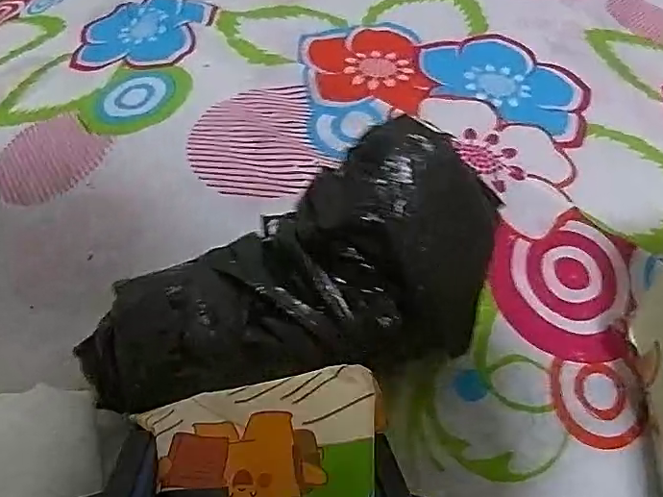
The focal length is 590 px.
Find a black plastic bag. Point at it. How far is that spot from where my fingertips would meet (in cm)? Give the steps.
Where the fingertips would meet: pixel (260, 466), depth ≈ 12.9 cm
Black plastic bag: pixel (369, 274), depth ≈ 13.1 cm
Forward = object depth - fingertip depth = 13.1 - 12.9 = 0.2 cm
Right of the fingertips ≈ 2.4 cm
Down from the fingertips ≈ -4.3 cm
Straight-line distance = sqrt(forward^2 + right^2 + down^2) = sqrt(0.2^2 + 2.4^2 + (-4.3)^2) = 4.9 cm
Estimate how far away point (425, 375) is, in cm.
14.6
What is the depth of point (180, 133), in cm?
21.7
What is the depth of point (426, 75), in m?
0.219
